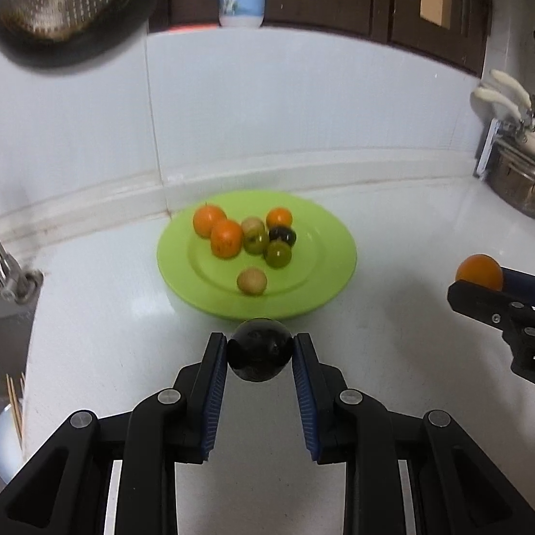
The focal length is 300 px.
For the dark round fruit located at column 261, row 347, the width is 2.5 cm.
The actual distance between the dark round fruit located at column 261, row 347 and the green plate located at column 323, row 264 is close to 21.5 cm.
